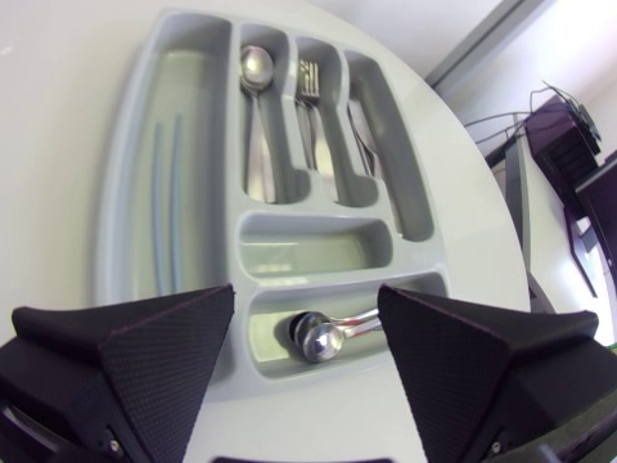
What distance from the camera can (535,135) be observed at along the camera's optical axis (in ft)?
2.286

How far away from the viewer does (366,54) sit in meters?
0.330

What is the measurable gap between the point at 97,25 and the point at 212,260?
0.368m

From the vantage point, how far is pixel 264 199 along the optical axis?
24.7cm

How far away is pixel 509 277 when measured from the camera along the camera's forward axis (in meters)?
0.380

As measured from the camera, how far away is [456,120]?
1.645 ft

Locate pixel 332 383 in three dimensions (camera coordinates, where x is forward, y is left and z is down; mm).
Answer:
(213, -19, 123)

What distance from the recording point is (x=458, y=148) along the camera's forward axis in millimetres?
450

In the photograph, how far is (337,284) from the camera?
0.203 m

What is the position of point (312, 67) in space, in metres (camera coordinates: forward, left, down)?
(0.324, -0.005, -0.204)

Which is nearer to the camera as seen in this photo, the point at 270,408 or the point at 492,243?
the point at 270,408

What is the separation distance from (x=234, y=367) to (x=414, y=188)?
0.236m

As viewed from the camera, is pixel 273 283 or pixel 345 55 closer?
pixel 273 283

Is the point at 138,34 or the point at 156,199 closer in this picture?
the point at 156,199

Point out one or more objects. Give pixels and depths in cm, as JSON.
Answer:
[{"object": "fork", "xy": [310, 88], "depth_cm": 31.6}, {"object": "spoon", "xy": [253, 67], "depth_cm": 28.1}, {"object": "knife", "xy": [363, 129], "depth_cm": 34.0}]

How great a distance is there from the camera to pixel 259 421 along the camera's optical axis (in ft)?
0.585

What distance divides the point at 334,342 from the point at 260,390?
0.235 ft

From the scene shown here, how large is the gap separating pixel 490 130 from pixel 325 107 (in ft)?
3.044
